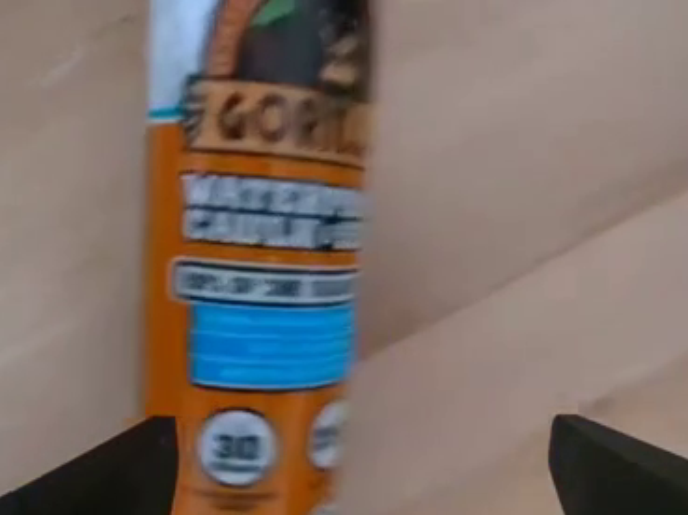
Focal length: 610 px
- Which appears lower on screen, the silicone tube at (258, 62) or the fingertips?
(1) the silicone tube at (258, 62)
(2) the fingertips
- (2) the fingertips
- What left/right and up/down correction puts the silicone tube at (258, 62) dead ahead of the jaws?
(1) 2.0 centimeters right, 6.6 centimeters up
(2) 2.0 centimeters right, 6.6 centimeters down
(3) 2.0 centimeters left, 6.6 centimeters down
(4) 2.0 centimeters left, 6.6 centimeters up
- (4) 2.0 centimeters left, 6.6 centimeters up
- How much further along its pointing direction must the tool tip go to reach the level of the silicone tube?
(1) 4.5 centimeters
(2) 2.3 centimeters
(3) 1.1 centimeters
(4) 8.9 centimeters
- (2) 2.3 centimeters
